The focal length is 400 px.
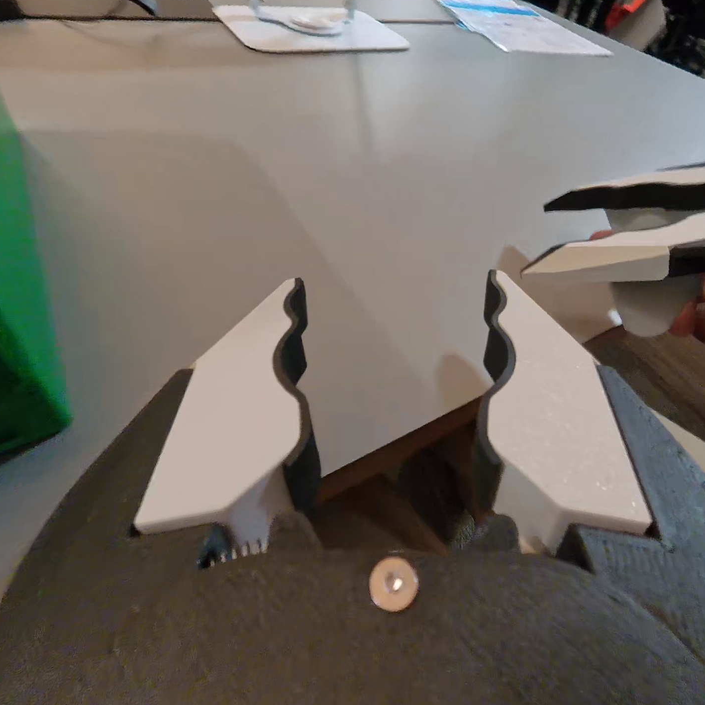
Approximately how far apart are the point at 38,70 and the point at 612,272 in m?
0.492

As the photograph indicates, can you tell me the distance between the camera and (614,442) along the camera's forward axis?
70 mm

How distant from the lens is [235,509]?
0.223ft

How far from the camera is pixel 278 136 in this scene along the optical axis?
0.333 meters

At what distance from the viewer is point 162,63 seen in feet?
1.318

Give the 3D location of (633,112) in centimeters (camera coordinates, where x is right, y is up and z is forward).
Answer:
(35.7, 30.5, 44.0)

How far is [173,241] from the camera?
9.78 inches

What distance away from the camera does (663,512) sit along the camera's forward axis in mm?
60

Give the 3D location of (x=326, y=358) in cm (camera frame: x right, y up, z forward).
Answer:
(-1.1, -0.2, 20.5)

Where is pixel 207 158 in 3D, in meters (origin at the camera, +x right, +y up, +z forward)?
(-0.107, 0.148, 0.305)

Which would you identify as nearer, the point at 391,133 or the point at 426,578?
the point at 426,578

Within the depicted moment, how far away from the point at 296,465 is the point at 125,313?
0.179 metres

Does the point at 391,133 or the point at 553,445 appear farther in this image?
the point at 391,133

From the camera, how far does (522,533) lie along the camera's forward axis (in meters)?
0.070

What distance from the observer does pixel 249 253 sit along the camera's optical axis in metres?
0.246

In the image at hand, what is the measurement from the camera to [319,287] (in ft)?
0.768

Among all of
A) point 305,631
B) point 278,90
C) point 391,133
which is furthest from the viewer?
point 278,90

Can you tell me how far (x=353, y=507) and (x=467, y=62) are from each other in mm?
573

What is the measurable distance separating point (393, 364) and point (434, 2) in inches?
32.27

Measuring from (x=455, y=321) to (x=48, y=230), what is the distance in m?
0.240

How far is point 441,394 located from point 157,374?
0.132 meters

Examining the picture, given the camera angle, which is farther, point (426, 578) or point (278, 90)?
point (278, 90)

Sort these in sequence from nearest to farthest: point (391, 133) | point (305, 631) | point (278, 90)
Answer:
point (305, 631) → point (391, 133) → point (278, 90)
